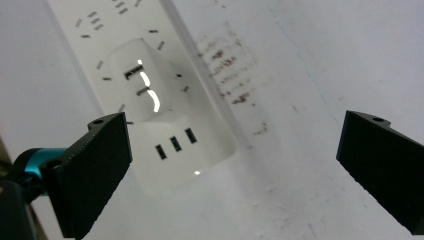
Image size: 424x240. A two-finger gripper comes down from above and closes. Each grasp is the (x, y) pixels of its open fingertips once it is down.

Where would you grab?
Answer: [[135, 34], [173, 143]]

